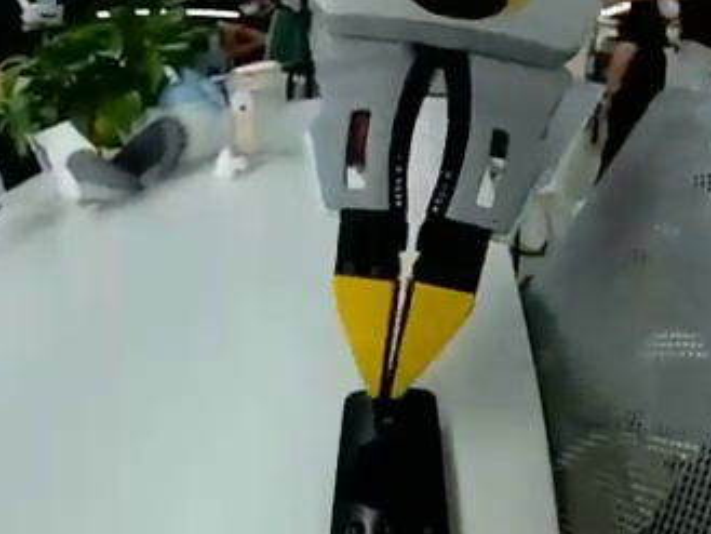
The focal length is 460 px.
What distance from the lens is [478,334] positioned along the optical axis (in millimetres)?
234

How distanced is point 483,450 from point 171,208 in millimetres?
420

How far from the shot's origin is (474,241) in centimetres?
14.9

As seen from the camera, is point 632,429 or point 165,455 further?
point 165,455

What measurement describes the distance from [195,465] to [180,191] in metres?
0.426

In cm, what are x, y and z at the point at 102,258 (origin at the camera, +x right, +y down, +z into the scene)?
(-23.0, -2.2, 37.6)

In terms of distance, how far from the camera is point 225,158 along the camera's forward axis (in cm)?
56.5

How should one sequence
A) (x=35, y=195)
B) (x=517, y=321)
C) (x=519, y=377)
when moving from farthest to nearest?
(x=35, y=195), (x=517, y=321), (x=519, y=377)

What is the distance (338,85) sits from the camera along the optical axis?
0.142 metres

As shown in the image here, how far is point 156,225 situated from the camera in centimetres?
42.8

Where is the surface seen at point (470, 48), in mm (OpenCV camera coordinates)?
(33, -70, 129)

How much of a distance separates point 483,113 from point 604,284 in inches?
4.59

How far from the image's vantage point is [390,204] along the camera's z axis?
150mm

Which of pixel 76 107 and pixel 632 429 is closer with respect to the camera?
pixel 632 429

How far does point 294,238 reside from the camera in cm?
36.1

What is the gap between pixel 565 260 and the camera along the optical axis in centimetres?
24.1

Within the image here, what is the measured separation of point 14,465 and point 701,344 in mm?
316

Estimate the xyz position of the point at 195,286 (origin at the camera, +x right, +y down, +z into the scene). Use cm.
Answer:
(-11.1, 0.9, 30.5)

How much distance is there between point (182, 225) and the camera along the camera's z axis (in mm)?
417

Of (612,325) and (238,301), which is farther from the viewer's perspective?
(238,301)

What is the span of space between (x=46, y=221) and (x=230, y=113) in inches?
11.51

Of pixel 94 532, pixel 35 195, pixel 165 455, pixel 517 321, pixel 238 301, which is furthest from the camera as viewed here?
pixel 35 195

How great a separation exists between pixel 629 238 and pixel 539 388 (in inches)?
3.48
